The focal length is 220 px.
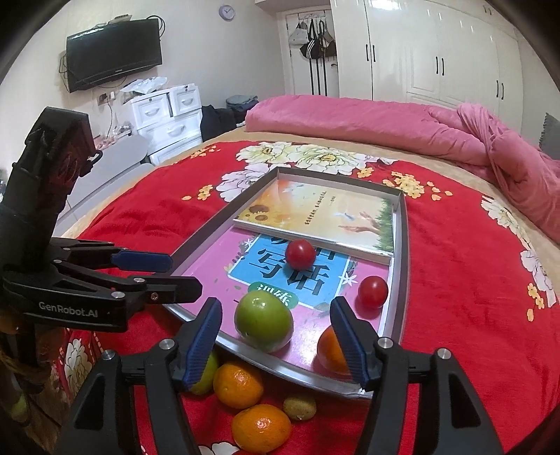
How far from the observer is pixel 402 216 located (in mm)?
248

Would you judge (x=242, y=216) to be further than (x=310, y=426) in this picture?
Yes

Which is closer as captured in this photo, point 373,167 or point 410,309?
point 410,309

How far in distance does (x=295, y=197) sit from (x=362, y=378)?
28.5 centimetres

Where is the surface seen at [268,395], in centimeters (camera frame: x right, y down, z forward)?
(-0.7, 11.3, 13.3)

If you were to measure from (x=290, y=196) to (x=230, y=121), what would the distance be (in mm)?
1525

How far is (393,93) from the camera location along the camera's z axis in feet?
5.576

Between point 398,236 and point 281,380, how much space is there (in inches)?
8.13

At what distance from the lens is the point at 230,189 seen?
36.1 centimetres

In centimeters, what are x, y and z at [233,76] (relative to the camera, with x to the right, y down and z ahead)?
(-50.1, -190.7, 184.1)

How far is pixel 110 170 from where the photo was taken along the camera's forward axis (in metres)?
0.868

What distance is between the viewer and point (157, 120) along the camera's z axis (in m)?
1.060

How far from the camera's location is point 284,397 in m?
0.131

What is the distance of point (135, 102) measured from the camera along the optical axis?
2.830ft

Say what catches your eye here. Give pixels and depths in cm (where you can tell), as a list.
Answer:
- tray (404, 252): 20.1 cm
- red bedspread (472, 245)

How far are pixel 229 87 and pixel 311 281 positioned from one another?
2495mm

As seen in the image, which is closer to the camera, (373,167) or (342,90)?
(373,167)

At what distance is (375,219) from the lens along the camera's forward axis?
268 millimetres
